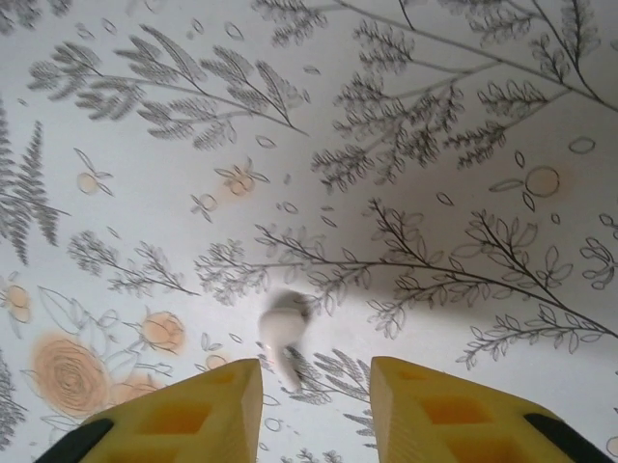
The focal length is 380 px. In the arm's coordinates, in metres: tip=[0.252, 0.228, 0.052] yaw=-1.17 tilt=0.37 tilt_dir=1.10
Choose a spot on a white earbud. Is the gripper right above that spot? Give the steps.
White earbud: pixel (282, 325)
Where the gripper would land: (343, 314)
Error right in the image ≈ -0.022 m
Error up in the image ≈ -0.006 m
Image right, in the arm's axes = (cos(yaw), sin(yaw)) = (cos(-1.17), sin(-1.17)) = (0.390, -0.921)
Image up, in the arm's axes = (-sin(yaw), cos(yaw)) = (0.921, 0.390)
Move = error right × image right + error up × image up = -0.022 × (0.390, -0.921) + (-0.006) × (0.921, 0.390) = (-0.014, 0.018) m
Target = tip + move = (0.252, 0.228) + (-0.014, 0.018) = (0.238, 0.246) m
Length of the move = √((-0.014)² + 0.018²) = 0.023 m
Lined up (within 0.02 m)? 0.023 ≥ 0.02, so no
